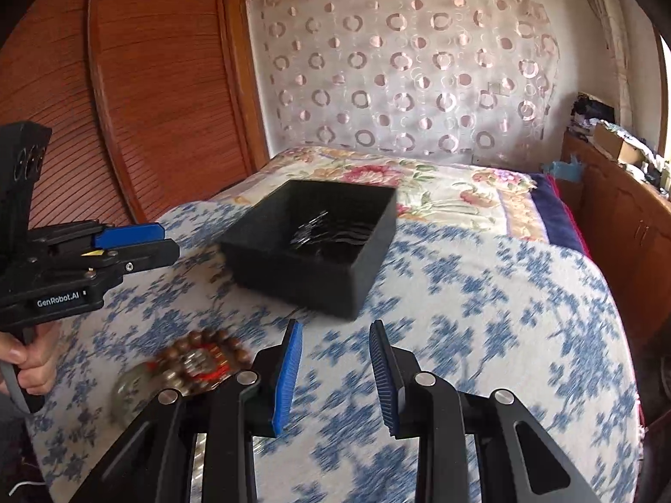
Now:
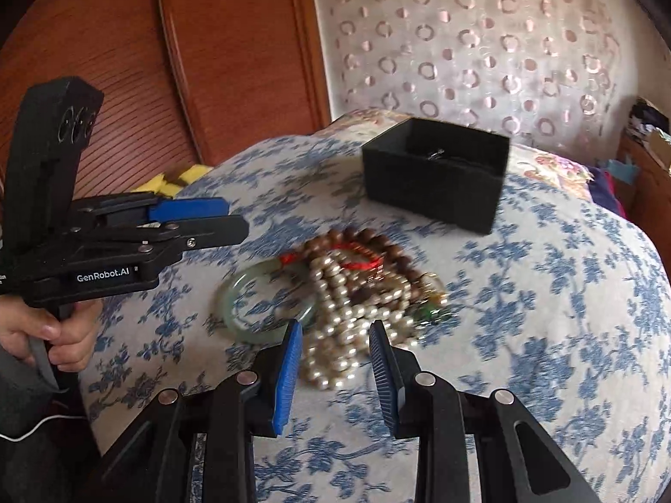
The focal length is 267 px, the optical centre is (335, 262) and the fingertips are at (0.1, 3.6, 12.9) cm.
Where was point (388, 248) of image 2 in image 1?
[237, 350]
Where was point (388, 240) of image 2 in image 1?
[240, 341]
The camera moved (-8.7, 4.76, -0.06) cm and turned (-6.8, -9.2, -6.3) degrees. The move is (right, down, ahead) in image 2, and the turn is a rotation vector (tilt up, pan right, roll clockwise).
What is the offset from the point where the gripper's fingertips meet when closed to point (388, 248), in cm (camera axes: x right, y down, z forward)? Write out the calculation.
In image 1: (237, 350)
Lens distortion: too large to triangulate
Depth ≈ 19.3 cm
Right of the camera = (x - centre x) · depth / focal length = (388 - 335) · 19.3 / 267 = 3.8 cm
Down from the camera = (y - centre y) · depth / focal length = (248 - 262) · 19.3 / 267 = -1.0 cm
Offset = (right, down, depth) - fingertips = (3.8, -1.0, 19.3) - (0.1, 3.6, 12.9) = (3.7, -4.6, 6.4) cm
Would closing now pinch that exact spot? no
